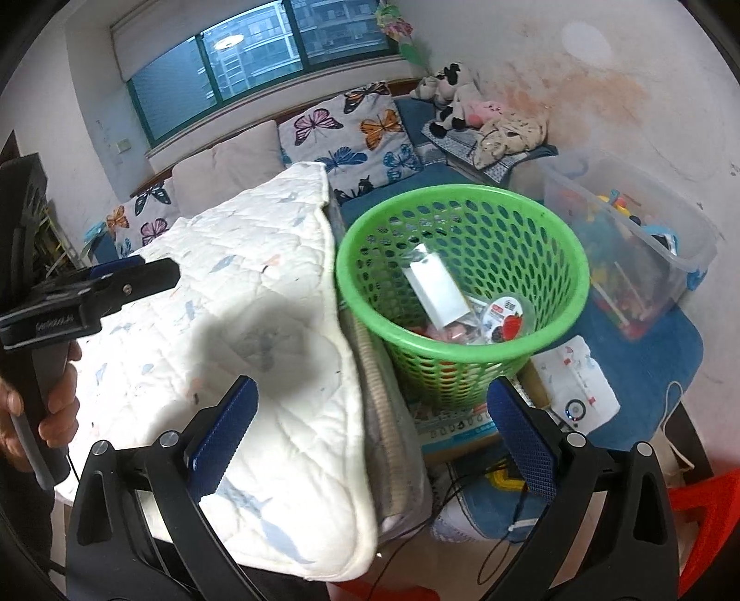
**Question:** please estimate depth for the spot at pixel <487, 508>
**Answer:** 32.9 centimeters

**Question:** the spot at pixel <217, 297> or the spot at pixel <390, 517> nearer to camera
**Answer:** The spot at pixel <390, 517>

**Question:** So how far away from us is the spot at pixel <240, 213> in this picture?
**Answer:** 51.2 centimeters

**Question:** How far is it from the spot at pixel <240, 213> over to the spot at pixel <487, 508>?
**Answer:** 69.2 centimeters

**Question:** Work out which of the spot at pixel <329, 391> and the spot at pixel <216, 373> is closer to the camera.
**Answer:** The spot at pixel <329, 391>

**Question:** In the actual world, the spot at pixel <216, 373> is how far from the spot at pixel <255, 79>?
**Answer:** 219.7 centimeters

